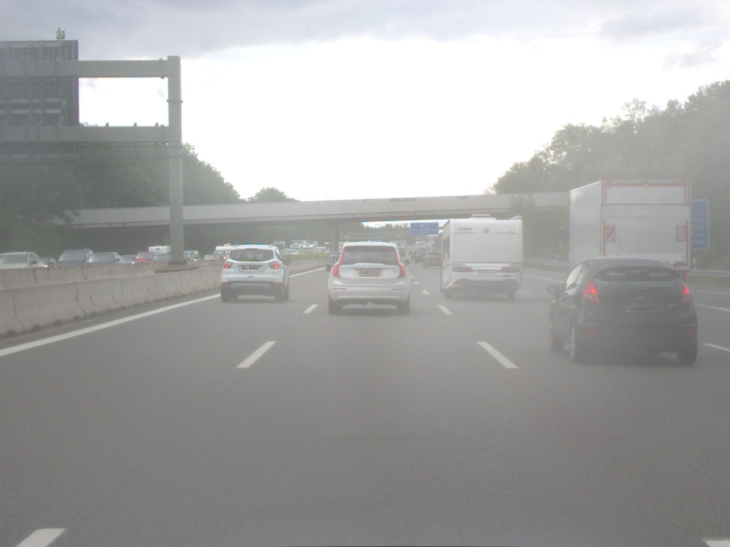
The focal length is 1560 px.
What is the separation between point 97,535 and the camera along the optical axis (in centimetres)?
833

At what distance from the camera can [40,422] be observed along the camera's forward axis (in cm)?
1365

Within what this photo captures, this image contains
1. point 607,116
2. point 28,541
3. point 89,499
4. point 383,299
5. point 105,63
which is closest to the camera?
point 28,541

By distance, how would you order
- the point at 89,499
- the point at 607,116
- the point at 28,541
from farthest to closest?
the point at 607,116, the point at 89,499, the point at 28,541

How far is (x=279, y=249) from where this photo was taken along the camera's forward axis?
43796 millimetres

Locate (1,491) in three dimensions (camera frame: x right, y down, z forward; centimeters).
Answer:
(-228, 136, 986)

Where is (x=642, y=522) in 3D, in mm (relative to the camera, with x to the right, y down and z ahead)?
(1571, 1402, 8832)

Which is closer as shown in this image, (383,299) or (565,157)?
(383,299)

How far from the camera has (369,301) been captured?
1385 inches

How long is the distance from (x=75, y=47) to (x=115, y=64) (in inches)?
129

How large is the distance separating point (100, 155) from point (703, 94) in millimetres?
35129

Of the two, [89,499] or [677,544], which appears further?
[89,499]

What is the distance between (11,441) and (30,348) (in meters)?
11.4

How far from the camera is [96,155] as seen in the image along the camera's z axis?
7024 centimetres

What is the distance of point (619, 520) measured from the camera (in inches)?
354

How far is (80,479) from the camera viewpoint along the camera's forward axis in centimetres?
1039

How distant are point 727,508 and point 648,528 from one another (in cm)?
98

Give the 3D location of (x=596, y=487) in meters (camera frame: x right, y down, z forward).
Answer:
(1.52, 1.40, 10.27)

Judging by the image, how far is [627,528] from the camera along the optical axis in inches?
341

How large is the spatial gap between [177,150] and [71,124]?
4797 mm

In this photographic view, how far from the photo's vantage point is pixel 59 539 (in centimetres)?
821

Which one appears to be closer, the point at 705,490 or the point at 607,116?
the point at 705,490

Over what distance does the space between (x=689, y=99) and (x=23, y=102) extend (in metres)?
37.6
